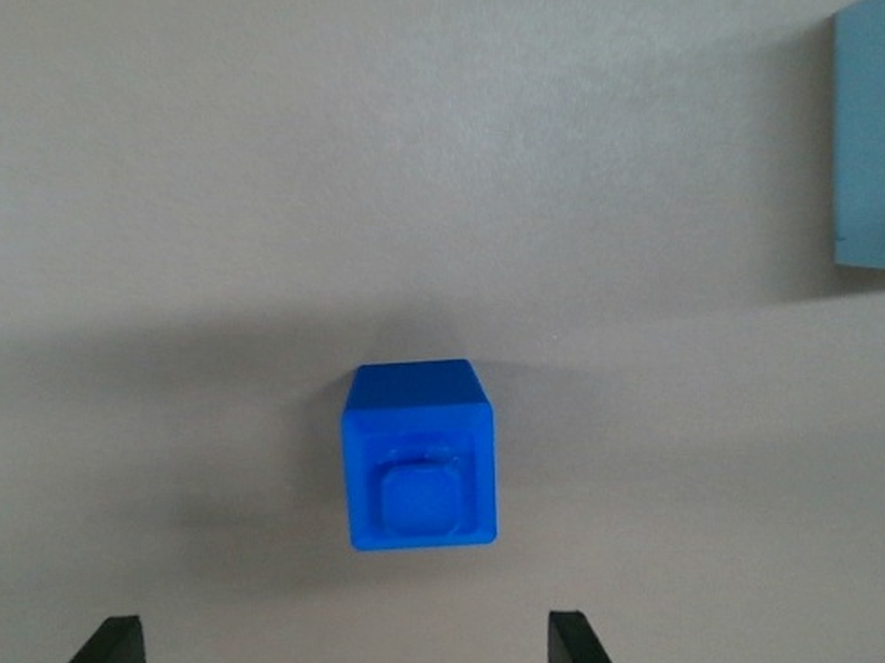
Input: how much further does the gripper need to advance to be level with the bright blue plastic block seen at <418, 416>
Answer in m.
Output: around 0.057 m
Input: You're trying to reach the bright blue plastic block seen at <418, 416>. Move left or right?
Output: right
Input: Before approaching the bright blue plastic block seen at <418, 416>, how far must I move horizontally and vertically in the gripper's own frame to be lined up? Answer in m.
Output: right 0.016 m, up 0.033 m
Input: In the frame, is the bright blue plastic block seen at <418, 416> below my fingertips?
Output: no
